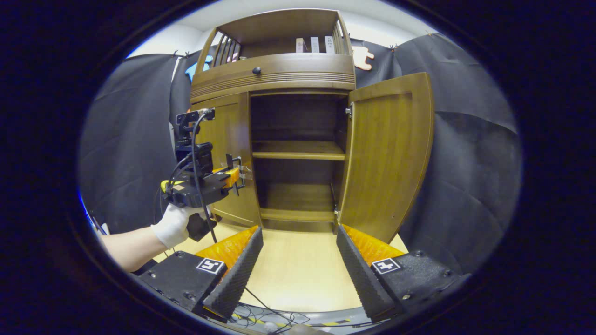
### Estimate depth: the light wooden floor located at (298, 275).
Around 38.6 cm.

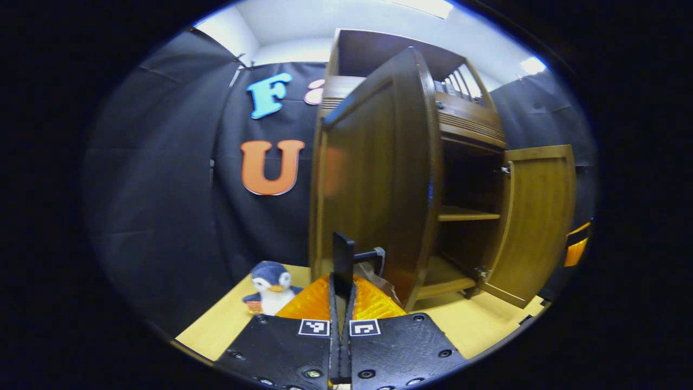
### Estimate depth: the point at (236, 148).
Around 70.2 cm.

